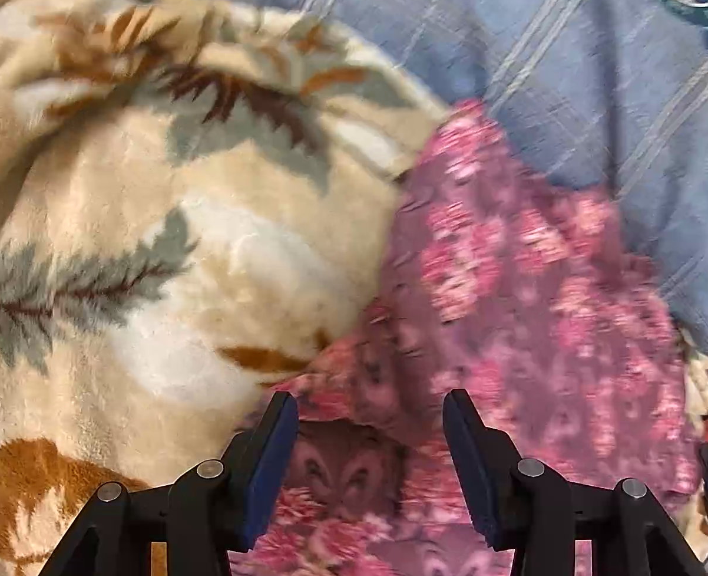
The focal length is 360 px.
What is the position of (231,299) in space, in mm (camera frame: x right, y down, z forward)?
(-68, 6, 193)

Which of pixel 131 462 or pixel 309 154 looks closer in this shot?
pixel 131 462

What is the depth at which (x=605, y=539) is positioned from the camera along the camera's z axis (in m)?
0.054

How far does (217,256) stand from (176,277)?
2.6cm

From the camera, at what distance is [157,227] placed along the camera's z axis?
18.7 cm

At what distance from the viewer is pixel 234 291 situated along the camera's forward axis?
19.4 centimetres

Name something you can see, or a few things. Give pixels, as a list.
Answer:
- cream leaf-print blanket [100,231]

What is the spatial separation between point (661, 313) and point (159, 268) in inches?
18.02

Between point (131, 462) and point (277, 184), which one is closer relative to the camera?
point (131, 462)

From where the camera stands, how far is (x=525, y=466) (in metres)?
0.075

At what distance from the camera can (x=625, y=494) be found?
0.059m

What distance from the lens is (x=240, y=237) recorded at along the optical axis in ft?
0.659

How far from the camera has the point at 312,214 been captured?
0.218 meters

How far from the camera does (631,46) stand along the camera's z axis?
0.146 metres

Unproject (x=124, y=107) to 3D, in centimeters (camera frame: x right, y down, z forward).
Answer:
(-15.1, -11.9, 18.2)

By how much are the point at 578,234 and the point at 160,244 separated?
29.5cm

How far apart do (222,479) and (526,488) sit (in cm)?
7.2
